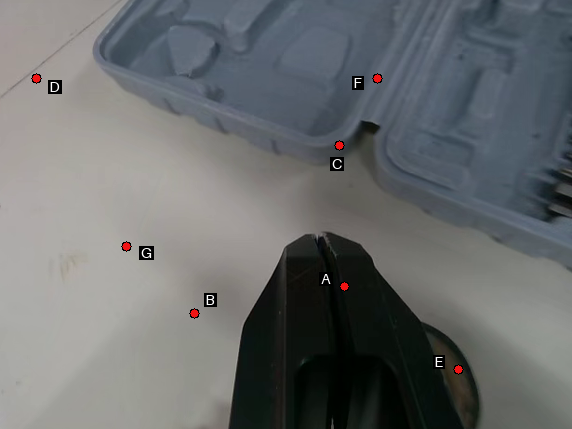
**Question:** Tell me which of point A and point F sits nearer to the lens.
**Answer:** point A

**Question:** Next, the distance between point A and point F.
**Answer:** Around 109 millimeters.

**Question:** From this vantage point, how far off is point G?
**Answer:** 146 millimeters, roughly.

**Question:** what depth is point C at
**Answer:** Somewhere near 141 millimeters.

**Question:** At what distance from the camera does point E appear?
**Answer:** Depth: 112 millimeters.

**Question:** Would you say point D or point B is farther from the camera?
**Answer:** Point D is more distant.

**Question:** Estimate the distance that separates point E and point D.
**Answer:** Around 230 millimeters.

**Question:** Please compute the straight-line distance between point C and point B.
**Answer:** 82 millimeters or so.

